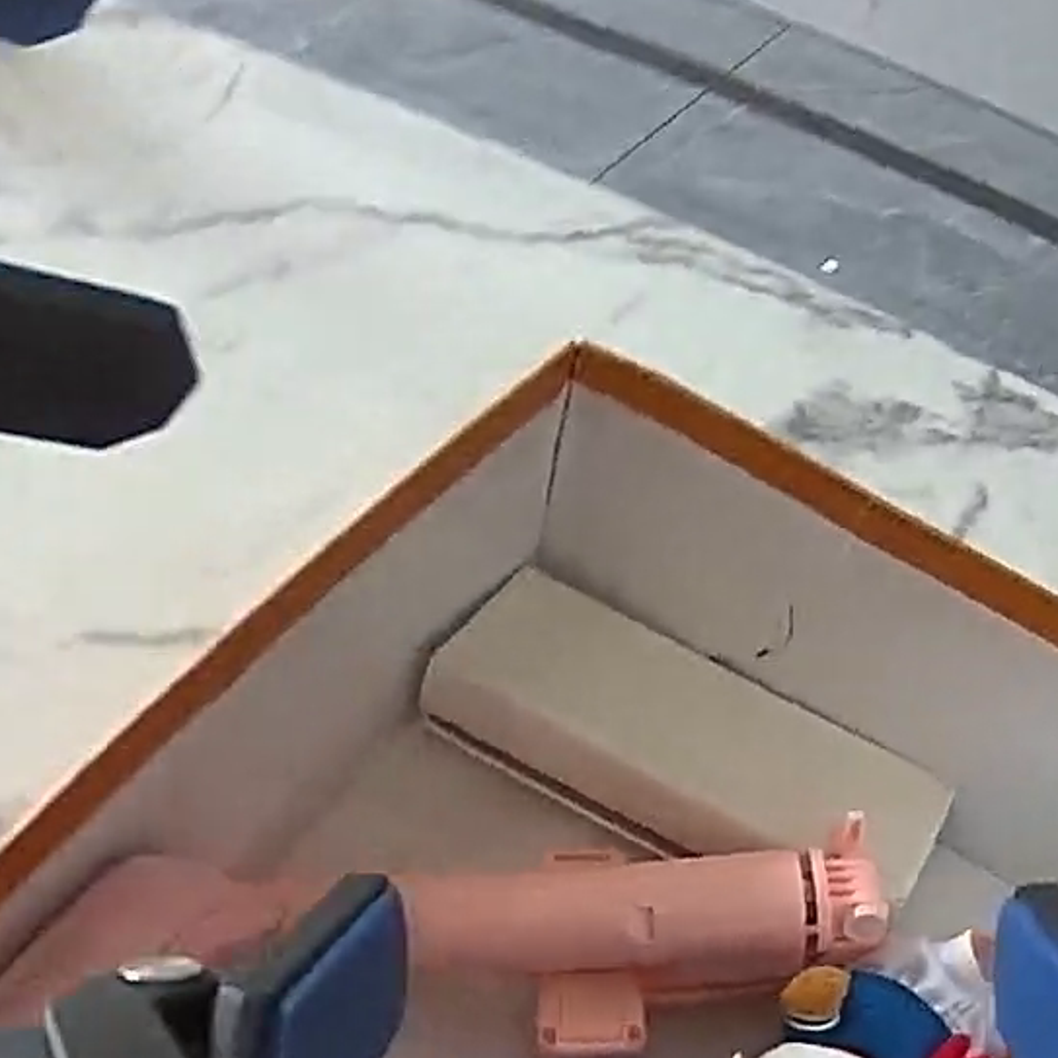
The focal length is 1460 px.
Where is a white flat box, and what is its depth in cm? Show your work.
Location: (675, 723)
Endpoints: (451, 635), (918, 875)
Apparent size = sqrt((918 - 451)^2 + (875 - 635)^2) = 525 px
True size ≈ 14.8 cm
Depth = focal length * true size / apparent size = 1460 * 14.8 / 525 = 41.2 cm
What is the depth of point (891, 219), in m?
1.451
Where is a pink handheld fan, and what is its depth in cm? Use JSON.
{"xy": [675, 908], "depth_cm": 36.4}
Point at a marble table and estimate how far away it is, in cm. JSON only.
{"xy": [188, 226], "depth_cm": 53.8}
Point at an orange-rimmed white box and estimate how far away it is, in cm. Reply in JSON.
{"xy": [889, 519], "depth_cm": 36.8}
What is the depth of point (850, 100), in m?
1.623
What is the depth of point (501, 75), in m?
1.502
